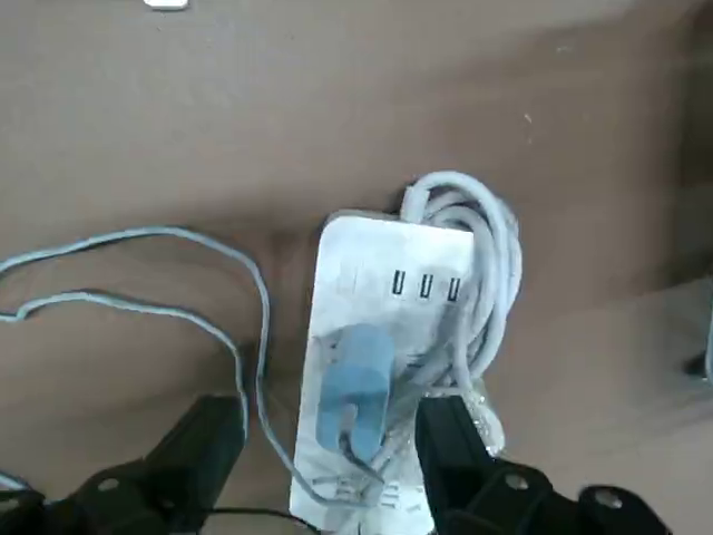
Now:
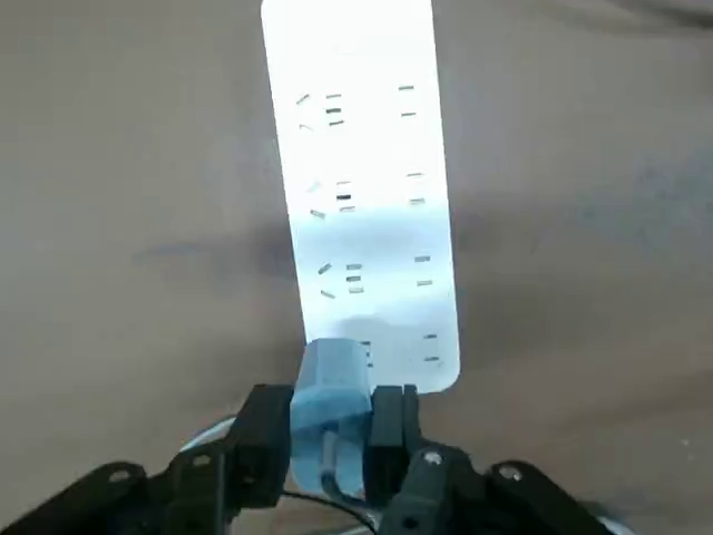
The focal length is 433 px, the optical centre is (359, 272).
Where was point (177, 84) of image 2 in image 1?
out of view
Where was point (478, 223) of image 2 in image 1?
out of view
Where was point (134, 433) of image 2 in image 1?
out of view
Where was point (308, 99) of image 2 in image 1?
out of view
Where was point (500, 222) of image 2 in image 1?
out of view
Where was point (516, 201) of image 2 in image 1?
out of view
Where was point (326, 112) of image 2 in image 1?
out of view
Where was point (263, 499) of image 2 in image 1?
on the gripper
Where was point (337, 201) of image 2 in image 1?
out of view
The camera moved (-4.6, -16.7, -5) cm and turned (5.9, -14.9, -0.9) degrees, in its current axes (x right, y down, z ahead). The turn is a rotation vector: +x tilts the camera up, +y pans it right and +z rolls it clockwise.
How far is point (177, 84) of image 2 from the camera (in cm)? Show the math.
Match in image 1: out of view, so can't triangulate
Depth by eye ≈ 22.4 cm
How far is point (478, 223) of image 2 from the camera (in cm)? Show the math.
Match in image 1: out of view, so can't triangulate
Depth by eye ≈ 23.8 cm
